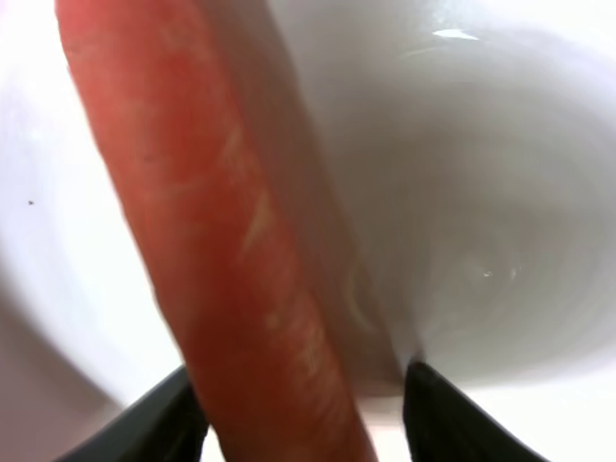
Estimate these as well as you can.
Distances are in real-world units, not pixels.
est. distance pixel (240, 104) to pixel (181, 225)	21 millimetres
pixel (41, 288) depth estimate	81 millimetres
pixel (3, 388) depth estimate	83 millimetres
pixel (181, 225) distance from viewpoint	67 millimetres
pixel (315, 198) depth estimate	70 millimetres
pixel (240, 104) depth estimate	62 millimetres
